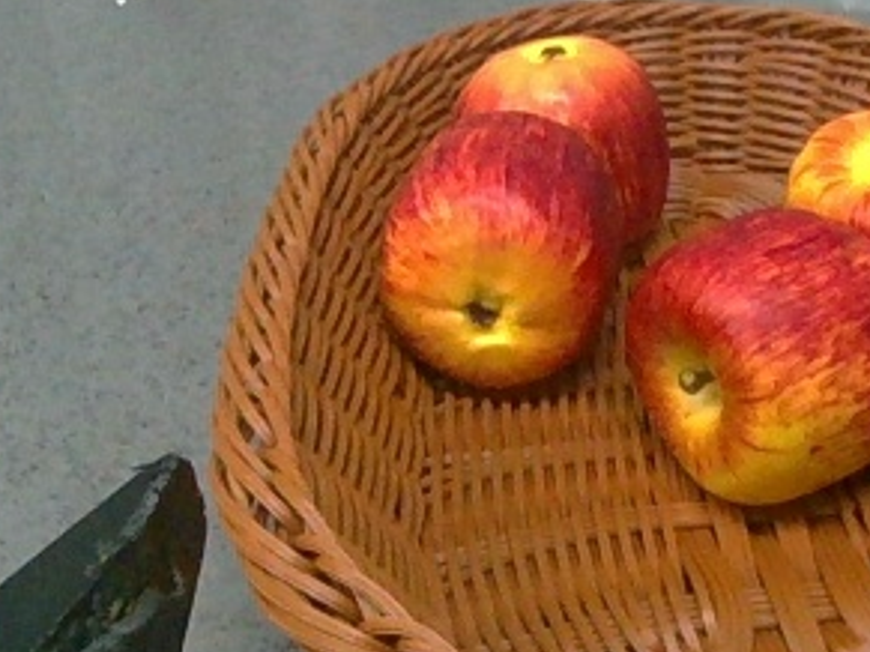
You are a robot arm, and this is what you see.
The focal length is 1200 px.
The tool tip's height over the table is six inches.
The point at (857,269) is three inches above the table.
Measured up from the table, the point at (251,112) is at zero inches.
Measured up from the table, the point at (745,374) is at two inches.
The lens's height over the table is nine inches.
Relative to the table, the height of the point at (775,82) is two inches.
